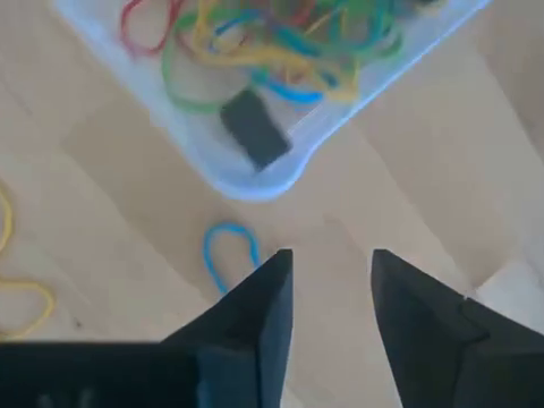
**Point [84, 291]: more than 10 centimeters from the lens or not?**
yes

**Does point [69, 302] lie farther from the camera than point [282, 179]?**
yes

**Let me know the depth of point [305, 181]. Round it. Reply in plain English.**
Close to 23 centimeters.

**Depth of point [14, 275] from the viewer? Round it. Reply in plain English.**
21 centimeters or so.

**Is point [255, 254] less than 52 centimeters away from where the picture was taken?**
yes

